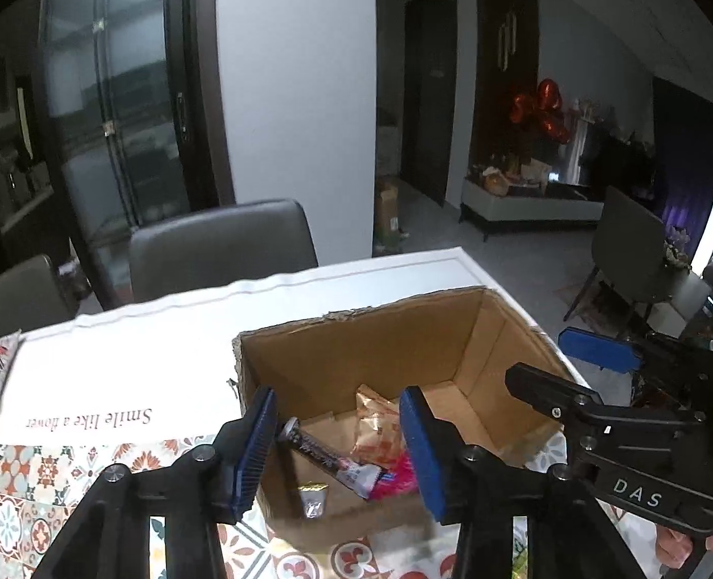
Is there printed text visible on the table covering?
Yes, the table covering bears printed text.
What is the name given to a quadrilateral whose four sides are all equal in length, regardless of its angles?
Such a quadrilateral is called a rhombus.
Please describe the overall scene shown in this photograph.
An open cardboard box containing several small packaged items rests on a table with a white and patterned covering. Black gripper jaws with blue pads extend into the foreground, and another similar gripper is visible at the right. Dark chairs, a pale wall and a dim room with red balloons appear in the background.
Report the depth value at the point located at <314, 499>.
about 246 mm
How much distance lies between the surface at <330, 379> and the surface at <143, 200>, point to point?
about 1333 mm
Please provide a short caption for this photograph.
Grippers around an open cardboard box
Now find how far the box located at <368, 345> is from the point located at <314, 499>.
about 158 mm
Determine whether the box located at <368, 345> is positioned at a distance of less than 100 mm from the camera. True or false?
false
